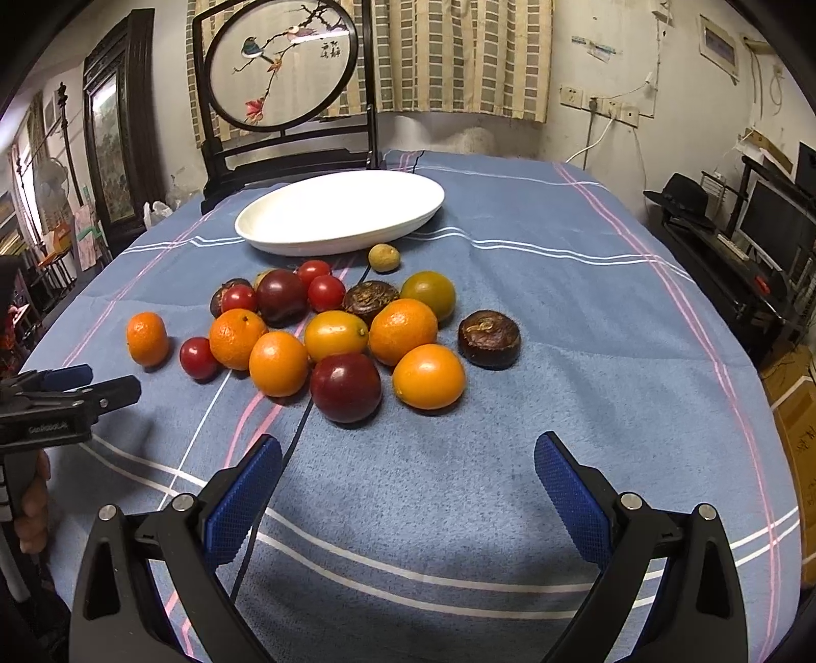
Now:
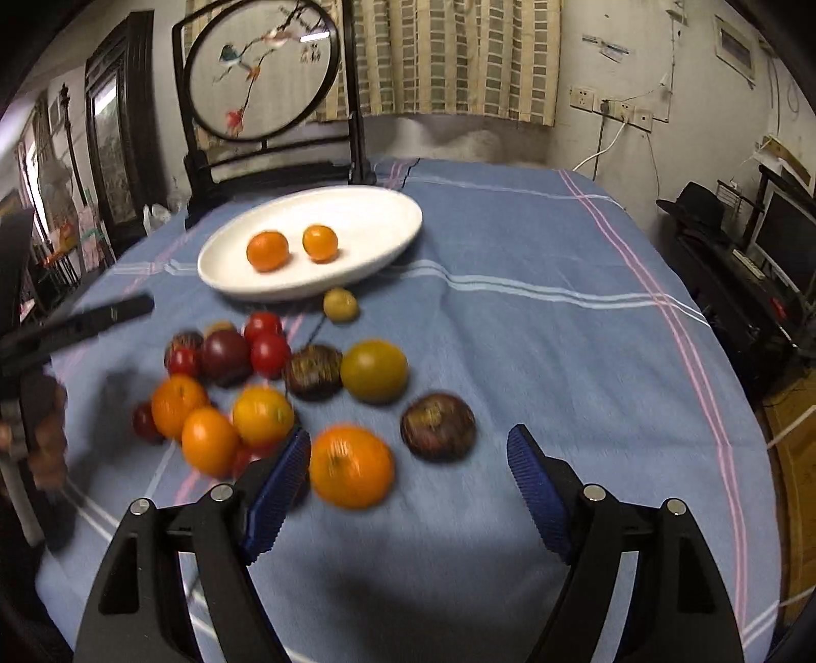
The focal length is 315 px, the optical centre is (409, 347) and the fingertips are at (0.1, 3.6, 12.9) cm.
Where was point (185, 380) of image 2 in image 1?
[246, 311]
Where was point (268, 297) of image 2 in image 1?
[313, 250]
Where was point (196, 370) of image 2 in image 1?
[253, 306]
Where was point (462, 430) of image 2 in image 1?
[512, 335]
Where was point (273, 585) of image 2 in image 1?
[358, 483]
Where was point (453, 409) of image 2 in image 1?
[501, 319]
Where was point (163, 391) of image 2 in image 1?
[224, 319]
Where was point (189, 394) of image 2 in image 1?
[254, 321]
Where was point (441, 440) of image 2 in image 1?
[496, 340]
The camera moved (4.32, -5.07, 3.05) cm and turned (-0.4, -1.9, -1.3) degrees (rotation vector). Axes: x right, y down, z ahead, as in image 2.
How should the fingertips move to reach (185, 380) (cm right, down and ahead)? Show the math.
In image 1: (246, 311)
Lens distortion: too large to triangulate
Depth ~ 16.9 cm
Right of the camera ~ -14.9 cm
Down from the camera ~ 2.2 cm
Offset = (right, down, depth) - fingertips = (-14.9, 2.2, 16.9) - (0.1, 3.6, 12.9) = (-15.0, -1.4, 4.0) cm
Would closing now pinch that exact spot? no
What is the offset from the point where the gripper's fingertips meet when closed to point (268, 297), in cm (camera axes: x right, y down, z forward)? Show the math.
In image 1: (313, 250)
Lens distortion: too large to triangulate
Depth ~ 24.0 cm
Right of the camera ~ -11.7 cm
Down from the camera ~ -4.1 cm
Offset = (right, down, depth) - fingertips = (-11.7, -4.1, 24.0) - (0.1, 3.6, 12.9) = (-11.8, -7.7, 11.1) cm
Would closing now pinch that exact spot? no
